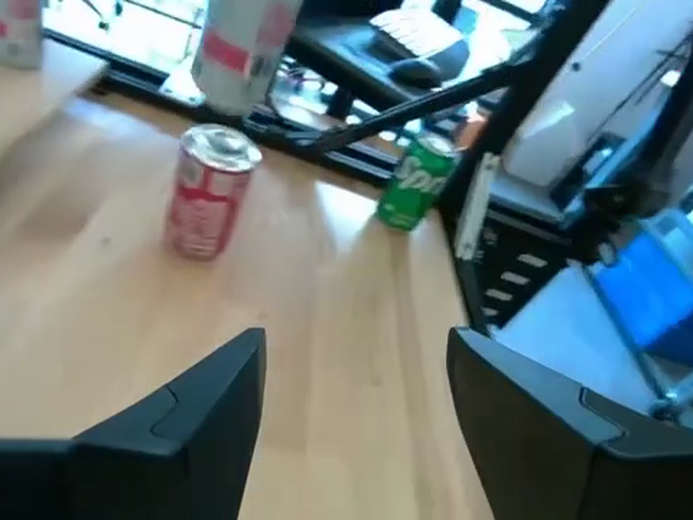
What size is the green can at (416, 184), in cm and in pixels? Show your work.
Actual size ~ 12.7 cm
Endpoints: (394, 227), (441, 137)
Apparent size = sqrt((441 - 394)**2 + (227 - 137)**2) = 102 px
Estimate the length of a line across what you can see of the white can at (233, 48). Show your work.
Actual size ~ 5.4 cm
Endpoints: (202, 40), (279, 61)
Apparent size = sqrt((279 - 202)**2 + (61 - 40)**2) = 80 px
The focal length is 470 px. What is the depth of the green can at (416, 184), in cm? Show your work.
Distance = focal length * actual size / apparent size = 470 * 12.7 / 102 = 58.5 cm
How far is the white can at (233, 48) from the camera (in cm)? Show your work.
Distance = focal length * actual size / apparent size = 470 * 5.4 / 80 = 31.7 cm
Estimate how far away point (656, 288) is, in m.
2.323
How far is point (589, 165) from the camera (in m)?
3.168
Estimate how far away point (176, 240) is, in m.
0.442
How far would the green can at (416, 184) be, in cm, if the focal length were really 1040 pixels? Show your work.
Distance = focal length * actual size / apparent size = 1040 * 12.7 / 102 = 129.5 cm
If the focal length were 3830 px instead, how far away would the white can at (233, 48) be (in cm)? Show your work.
Distance = focal length * actual size / apparent size = 3830 * 5.4 / 80 = 258.5 cm
